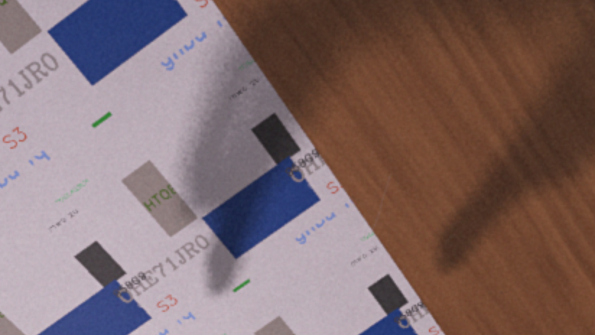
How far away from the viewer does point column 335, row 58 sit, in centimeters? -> It's roughly 18.6 centimeters from the lens.
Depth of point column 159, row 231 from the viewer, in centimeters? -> Depth: 19.3 centimeters.
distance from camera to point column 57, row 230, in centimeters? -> The depth is 18.7 centimeters.
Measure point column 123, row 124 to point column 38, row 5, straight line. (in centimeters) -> roughly 4.7 centimeters
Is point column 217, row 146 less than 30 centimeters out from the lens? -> Yes
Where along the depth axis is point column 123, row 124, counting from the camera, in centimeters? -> Roughly 18.1 centimeters.
